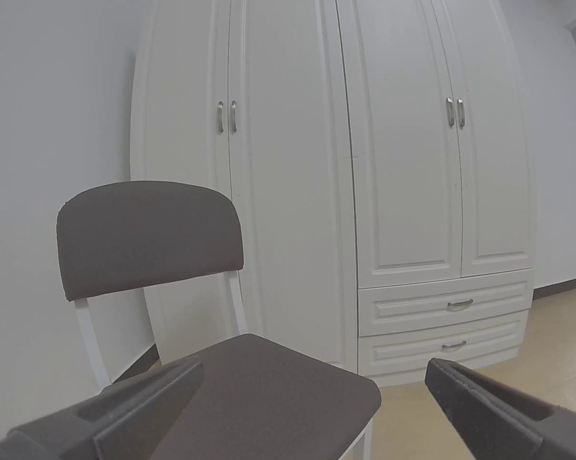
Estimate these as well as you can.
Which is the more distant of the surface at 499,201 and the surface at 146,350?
surface at 146,350
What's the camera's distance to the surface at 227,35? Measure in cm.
75.7
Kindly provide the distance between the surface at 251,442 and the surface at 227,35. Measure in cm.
111.2
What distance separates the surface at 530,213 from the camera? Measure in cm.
71.4
